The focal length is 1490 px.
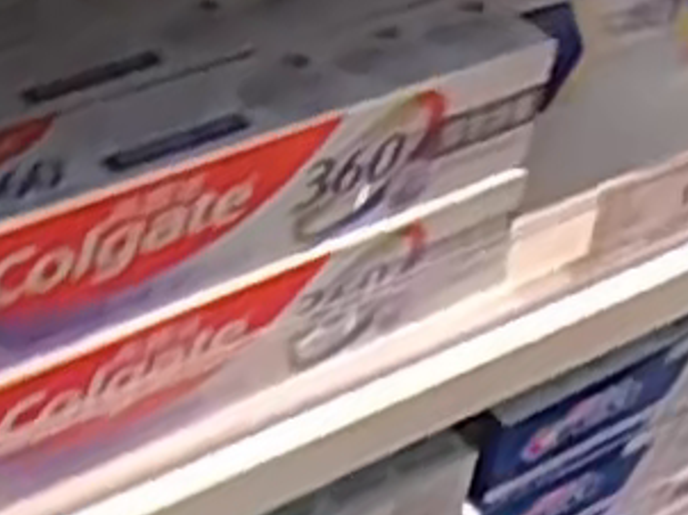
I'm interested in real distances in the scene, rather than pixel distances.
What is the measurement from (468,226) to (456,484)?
0.402 feet

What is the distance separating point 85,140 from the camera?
0.440 metres

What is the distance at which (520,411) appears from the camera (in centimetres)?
60.6

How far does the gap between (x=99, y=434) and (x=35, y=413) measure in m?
0.025

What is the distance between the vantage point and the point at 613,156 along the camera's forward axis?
736 mm

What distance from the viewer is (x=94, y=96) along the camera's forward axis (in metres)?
0.460

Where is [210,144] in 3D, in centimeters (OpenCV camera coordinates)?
(-4.0, -3.3, 44.6)

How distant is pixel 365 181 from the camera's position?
49.5 cm

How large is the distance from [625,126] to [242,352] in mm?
315

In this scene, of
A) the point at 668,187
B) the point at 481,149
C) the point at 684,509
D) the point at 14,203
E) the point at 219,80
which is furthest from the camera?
the point at 684,509

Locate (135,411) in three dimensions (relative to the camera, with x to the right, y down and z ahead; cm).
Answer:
(-6.5, 4.8, 46.4)

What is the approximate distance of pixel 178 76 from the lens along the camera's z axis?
18.88 inches

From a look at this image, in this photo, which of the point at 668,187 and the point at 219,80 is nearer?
the point at 219,80

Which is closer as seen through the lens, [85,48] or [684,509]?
[85,48]

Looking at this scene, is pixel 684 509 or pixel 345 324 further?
pixel 684 509

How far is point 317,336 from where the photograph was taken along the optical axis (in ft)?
1.689

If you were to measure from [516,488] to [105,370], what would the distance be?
25.2 cm

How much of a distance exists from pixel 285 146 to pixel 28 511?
0.139m

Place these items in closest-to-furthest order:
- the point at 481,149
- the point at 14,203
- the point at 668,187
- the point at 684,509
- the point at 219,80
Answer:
the point at 14,203, the point at 219,80, the point at 481,149, the point at 668,187, the point at 684,509

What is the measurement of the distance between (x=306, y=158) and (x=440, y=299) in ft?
0.341

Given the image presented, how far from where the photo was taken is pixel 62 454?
45.6cm

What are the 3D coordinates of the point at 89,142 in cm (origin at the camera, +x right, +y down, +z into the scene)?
(-7.5, -3.4, 44.0)

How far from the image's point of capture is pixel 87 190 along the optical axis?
0.417 meters
